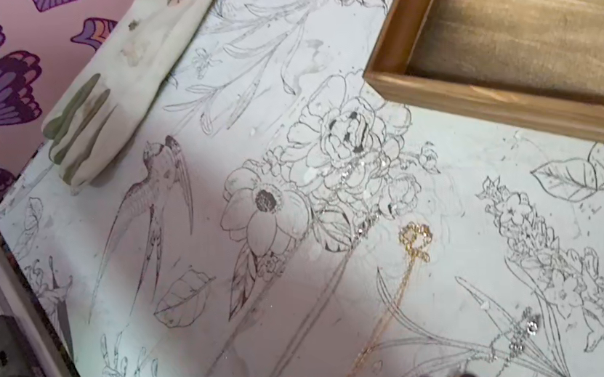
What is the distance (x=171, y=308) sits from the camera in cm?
43.4

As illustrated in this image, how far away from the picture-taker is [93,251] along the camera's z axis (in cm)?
51.7

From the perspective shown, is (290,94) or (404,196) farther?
(290,94)

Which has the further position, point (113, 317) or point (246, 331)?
point (113, 317)

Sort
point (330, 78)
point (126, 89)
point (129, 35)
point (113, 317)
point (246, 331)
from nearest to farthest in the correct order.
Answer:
point (246, 331), point (330, 78), point (113, 317), point (126, 89), point (129, 35)

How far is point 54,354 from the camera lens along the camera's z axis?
0.505m

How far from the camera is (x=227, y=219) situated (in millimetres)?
429

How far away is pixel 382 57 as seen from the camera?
342mm

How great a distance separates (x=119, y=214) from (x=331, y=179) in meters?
0.226

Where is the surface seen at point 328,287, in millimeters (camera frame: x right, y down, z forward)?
(21, 61, 350)

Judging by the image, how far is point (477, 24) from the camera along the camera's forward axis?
33.4cm

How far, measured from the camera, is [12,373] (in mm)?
500

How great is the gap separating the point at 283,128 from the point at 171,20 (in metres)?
0.212

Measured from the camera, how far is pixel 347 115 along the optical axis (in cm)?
38.8

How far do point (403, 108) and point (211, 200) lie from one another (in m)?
0.182

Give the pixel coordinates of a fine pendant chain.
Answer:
[525,326]

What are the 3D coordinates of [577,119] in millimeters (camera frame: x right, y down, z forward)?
(151, -35, 241)

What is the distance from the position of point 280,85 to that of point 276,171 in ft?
0.257
